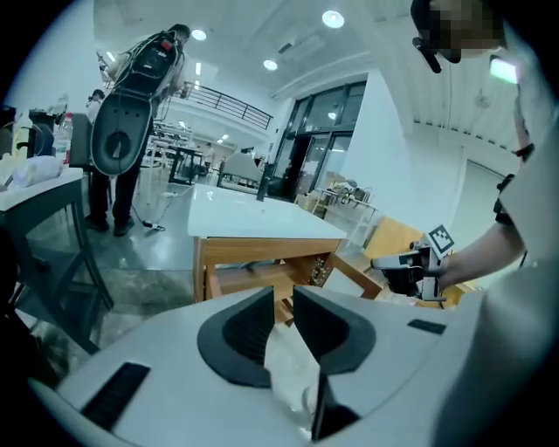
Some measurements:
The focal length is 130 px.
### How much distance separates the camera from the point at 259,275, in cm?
66 cm

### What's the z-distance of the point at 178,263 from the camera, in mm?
865 mm

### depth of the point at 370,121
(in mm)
2176 mm

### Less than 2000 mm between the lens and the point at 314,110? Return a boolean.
false

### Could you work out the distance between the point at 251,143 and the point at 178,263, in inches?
228 in

